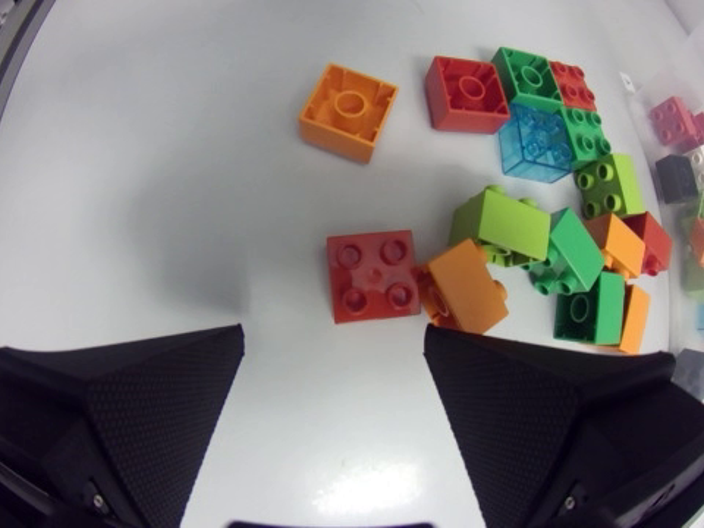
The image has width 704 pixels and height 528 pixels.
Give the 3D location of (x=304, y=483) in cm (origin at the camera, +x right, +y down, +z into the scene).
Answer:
(-2.0, 9.9, 12.6)

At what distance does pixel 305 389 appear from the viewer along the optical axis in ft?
0.428

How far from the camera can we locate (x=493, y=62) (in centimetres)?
14.1

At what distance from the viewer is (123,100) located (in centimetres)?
13.5

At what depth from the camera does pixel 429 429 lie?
0.133 meters

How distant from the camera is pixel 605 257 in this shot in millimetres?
119

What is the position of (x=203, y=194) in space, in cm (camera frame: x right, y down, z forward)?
(-6.5, -3.0, 13.4)

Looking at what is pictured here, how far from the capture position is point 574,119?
131mm

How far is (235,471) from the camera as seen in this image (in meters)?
0.123

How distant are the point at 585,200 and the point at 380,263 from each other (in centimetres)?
12.7

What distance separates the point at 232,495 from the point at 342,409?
0.071 meters

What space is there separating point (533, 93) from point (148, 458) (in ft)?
0.658

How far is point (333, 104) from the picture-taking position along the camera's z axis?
0.121 meters

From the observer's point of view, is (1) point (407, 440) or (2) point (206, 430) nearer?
(2) point (206, 430)

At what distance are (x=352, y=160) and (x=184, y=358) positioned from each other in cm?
10.8

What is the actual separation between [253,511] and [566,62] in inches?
12.74

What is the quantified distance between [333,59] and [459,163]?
0.082 meters

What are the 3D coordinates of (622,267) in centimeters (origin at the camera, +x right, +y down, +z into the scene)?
(12.7, 0.4, 11.9)

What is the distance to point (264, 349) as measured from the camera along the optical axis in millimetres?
130

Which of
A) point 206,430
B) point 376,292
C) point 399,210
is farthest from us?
point 399,210

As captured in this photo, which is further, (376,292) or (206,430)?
(376,292)

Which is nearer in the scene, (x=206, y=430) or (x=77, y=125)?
(x=206, y=430)

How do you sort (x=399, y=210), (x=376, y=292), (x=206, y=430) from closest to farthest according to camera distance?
1. (x=206, y=430)
2. (x=376, y=292)
3. (x=399, y=210)
